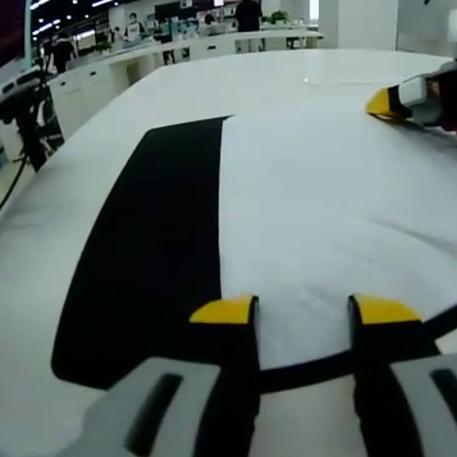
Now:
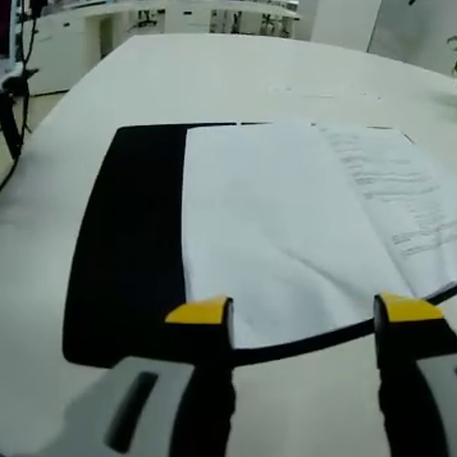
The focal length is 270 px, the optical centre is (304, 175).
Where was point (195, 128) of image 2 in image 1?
[230, 119]
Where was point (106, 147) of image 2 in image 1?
[132, 149]
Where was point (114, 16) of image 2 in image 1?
[139, 60]
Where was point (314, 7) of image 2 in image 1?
[334, 25]
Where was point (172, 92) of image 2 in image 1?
[202, 98]
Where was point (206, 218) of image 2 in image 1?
[247, 197]
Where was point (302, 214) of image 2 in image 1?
[368, 179]
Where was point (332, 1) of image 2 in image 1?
[350, 15]
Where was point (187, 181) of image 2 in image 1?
[223, 164]
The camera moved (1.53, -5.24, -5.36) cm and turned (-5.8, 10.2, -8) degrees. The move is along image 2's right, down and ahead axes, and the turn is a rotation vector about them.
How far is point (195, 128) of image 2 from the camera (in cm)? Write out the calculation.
Same point in image 1: (230, 119)
Lens distortion: too large to triangulate
Estimated depth ~ 35.6 cm
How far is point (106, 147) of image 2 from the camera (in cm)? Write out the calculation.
Same point in image 1: (132, 149)
Lens distortion: too large to triangulate
Estimated depth ~ 28.7 cm
